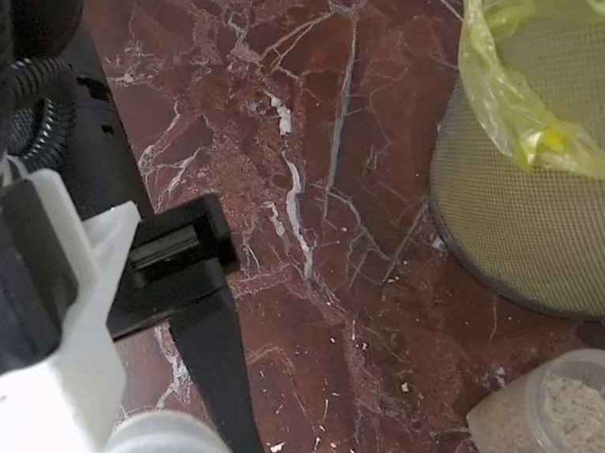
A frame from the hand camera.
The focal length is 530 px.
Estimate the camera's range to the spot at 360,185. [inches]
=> Around 21.0in.
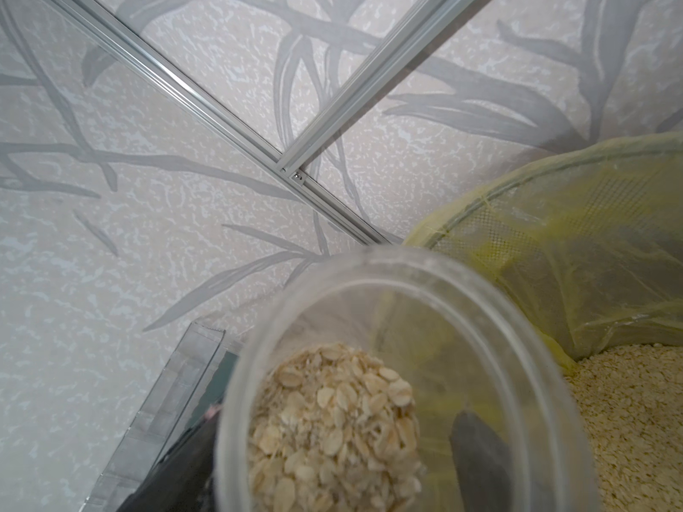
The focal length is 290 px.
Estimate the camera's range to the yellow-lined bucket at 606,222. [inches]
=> Around 8.3in.
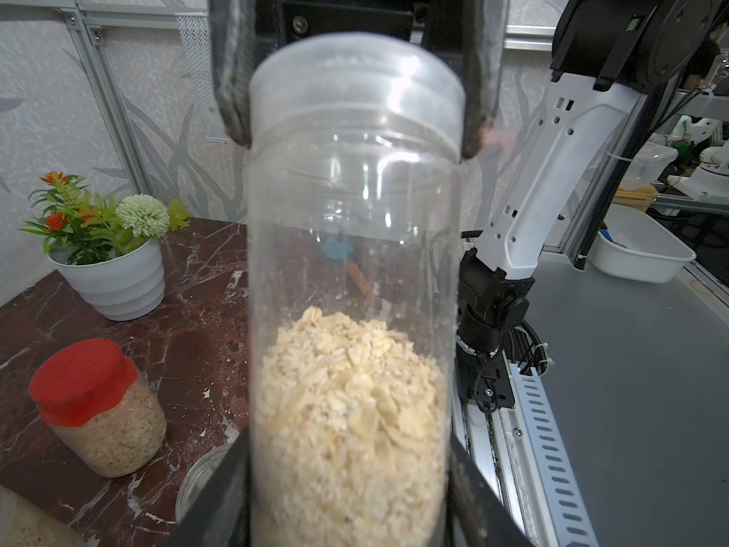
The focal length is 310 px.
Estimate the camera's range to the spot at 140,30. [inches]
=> Around 22.7in.
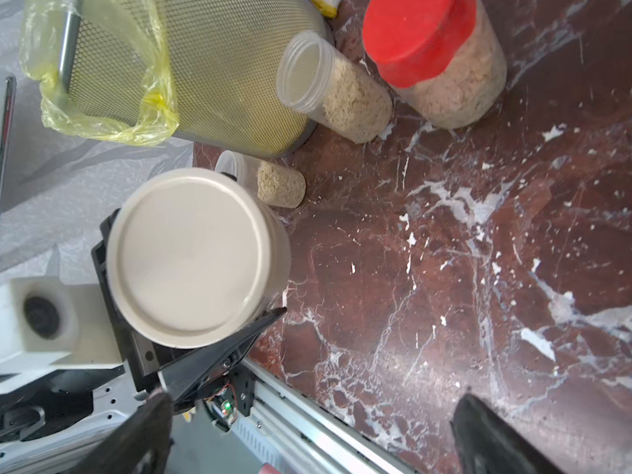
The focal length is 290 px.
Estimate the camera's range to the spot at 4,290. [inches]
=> Around 4.4in.
